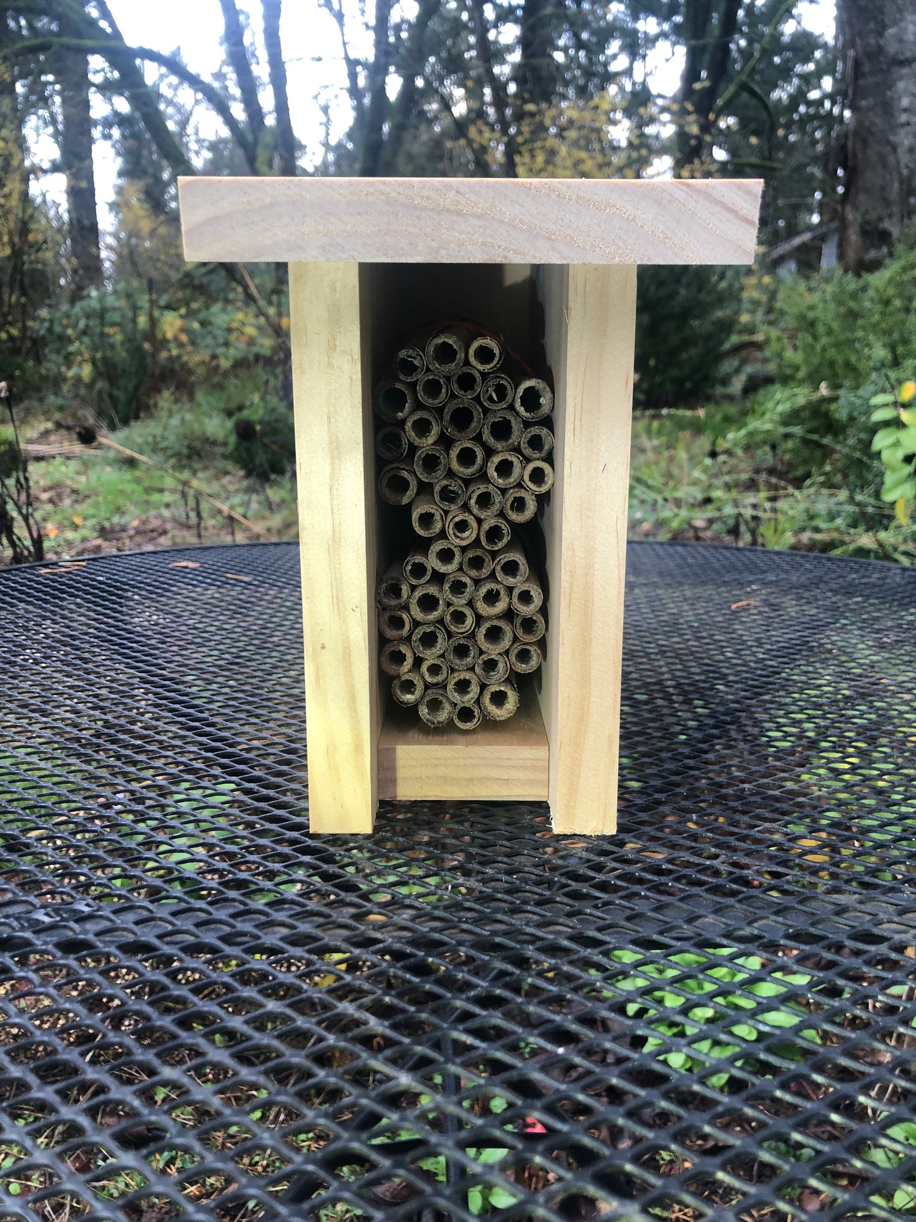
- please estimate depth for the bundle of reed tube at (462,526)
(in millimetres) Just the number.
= 364
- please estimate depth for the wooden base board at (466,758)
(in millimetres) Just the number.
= 365
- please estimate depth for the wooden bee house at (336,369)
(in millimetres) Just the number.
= 332
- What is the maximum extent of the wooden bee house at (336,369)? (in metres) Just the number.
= 0.167
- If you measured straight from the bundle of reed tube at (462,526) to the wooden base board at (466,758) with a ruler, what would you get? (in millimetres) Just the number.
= 68
